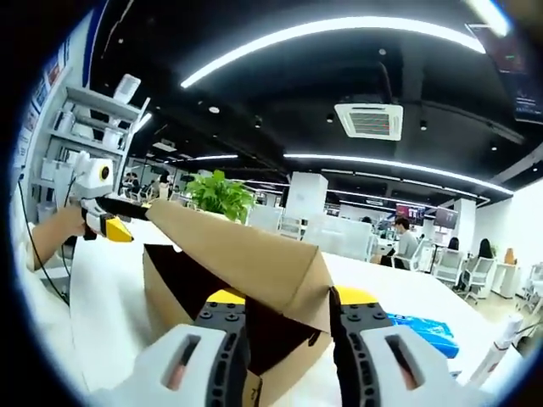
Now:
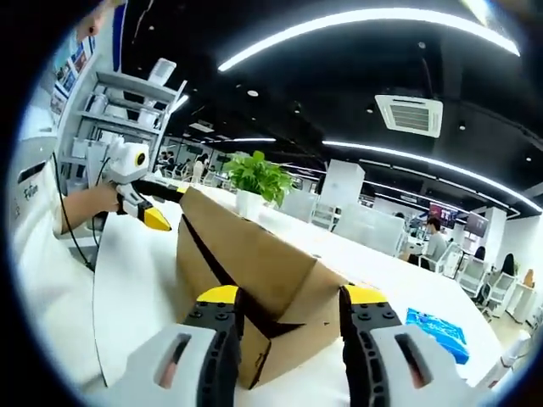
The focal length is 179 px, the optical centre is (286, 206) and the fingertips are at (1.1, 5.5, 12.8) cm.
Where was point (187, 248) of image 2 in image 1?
[153, 281]
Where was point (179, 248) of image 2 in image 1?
[146, 281]
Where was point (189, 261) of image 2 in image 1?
[157, 295]
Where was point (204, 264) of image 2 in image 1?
[170, 297]
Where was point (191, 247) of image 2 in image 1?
[156, 279]
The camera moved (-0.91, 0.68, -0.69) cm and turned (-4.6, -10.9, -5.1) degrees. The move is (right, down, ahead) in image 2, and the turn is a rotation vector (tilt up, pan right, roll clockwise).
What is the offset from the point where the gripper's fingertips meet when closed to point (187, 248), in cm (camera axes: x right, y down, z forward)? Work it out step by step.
Same point in image 1: (153, 281)
Lens distortion: too large to triangulate
Depth ≈ 23.3 cm
Right of the camera ≈ -14.7 cm
Down from the camera ≈ 6.3 cm
From the fingertips = (right, down, depth) - fingertips = (-14.7, 6.3, 23.3) - (1.1, 5.5, 12.8) = (-15.8, 0.8, 10.5) cm
Is that point where the fingertips would close? no
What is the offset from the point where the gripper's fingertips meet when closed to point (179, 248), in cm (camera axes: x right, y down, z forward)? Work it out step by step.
Same point in image 1: (146, 281)
Lens distortion: too large to triangulate
Depth ≈ 27.5 cm
Right of the camera ≈ -19.3 cm
Down from the camera ≈ 7.5 cm
From the fingertips = (right, down, depth) - fingertips = (-19.3, 7.5, 27.5) - (1.1, 5.5, 12.8) = (-20.4, 2.0, 14.7) cm
Is that point where the fingertips would close? no
